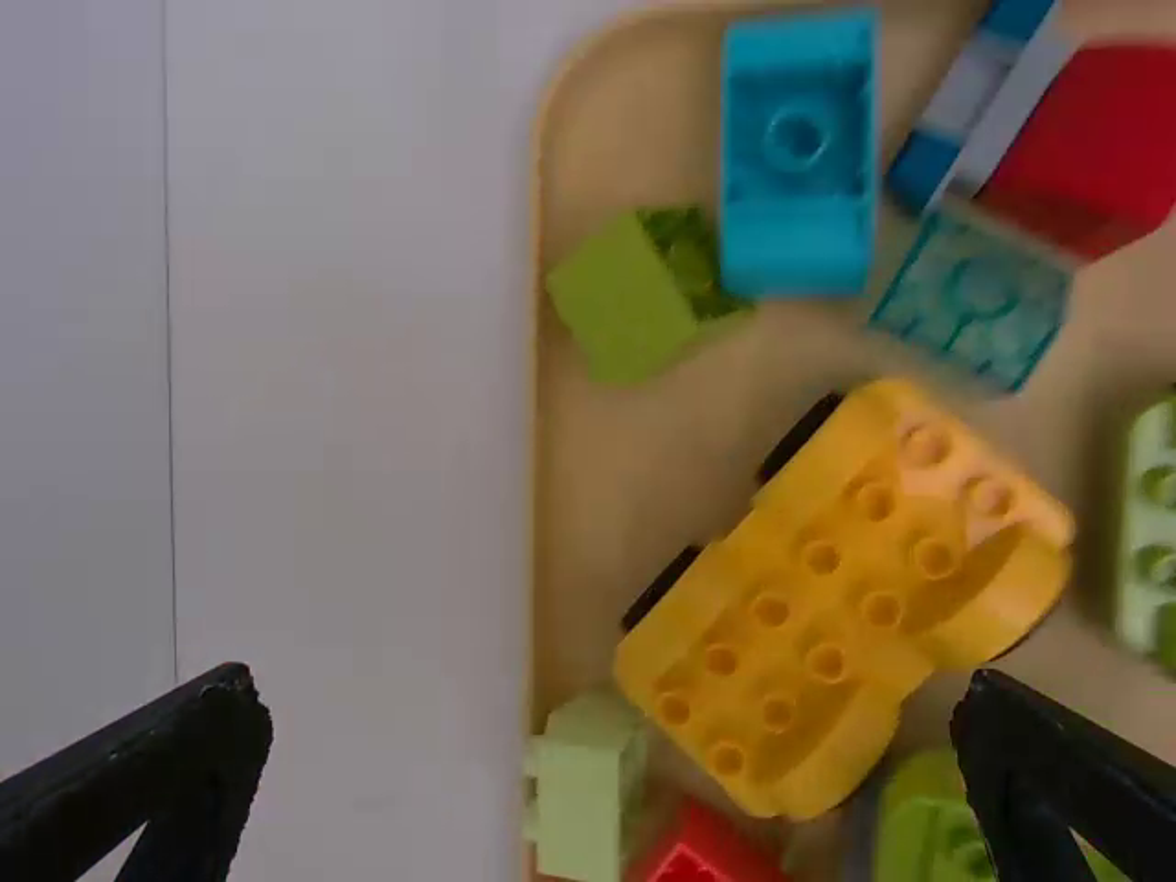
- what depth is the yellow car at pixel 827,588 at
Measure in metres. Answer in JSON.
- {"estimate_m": 0.160}
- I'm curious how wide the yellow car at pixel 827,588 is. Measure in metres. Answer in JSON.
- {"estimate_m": 0.053}
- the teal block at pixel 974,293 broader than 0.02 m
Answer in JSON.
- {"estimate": true}
